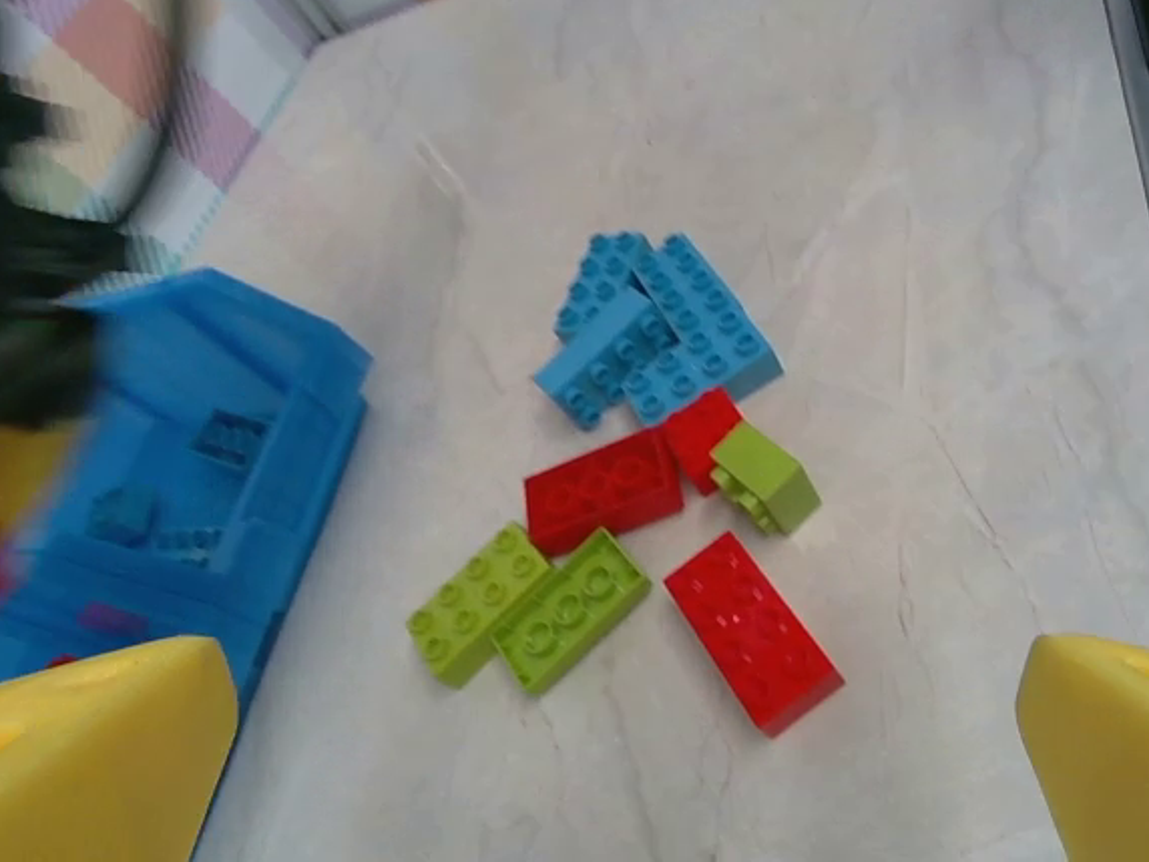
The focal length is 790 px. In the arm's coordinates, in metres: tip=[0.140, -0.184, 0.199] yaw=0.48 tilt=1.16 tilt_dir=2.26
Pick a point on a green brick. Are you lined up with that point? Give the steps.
Green brick: pixel (758, 475)
Spot straight below the gripper: (904, 859)
Error right in the image ≈ -0.020 m
Error up in the image ≈ 0.120 m
Image right, in the arm's axes = (cos(yaw), sin(yaw)) = (cos(0.48), sin(0.48)) = (0.887, 0.462)
Image up, in the arm's axes = (-sin(yaw), cos(yaw)) = (-0.462, 0.887)
Move = error right * image right + error up * image up = -0.020 * (0.887, 0.462) + 0.120 * (-0.462, 0.887) = (-0.073, 0.097) m
New position = tip + move = (0.140, -0.184) + (-0.073, 0.097) = (0.067, -0.087) m
Length of the move = sqrt((-0.073)^2 + 0.097^2) = 0.121 m
Lined up (within 0.02 m)? 0.121 >= 0.02, so no
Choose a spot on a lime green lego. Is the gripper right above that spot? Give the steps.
Lime green lego: pixel (593, 591)
Spot straight below the gripper: (904, 859)
Error right in the image ≈ -0.099 m
Error up in the image ≈ 0.099 m
Image right, in the arm's axes = (cos(yaw), sin(yaw)) = (cos(0.48), sin(0.48)) = (0.887, 0.462)
Image up, in the arm's axes = (-sin(yaw), cos(yaw)) = (-0.462, 0.887)
Move = error right * image right + error up * image up = -0.099 * (0.887, 0.462) + 0.099 * (-0.462, 0.887) = (-0.134, 0.042) m
New position = tip + move = (0.140, -0.184) + (-0.134, 0.042) = (0.006, -0.142) m
Length of the move = sqrt((-0.134)^2 + 0.042^2) = 0.140 m
Lined up (within 0.02 m)? 0.140 >= 0.02, so no
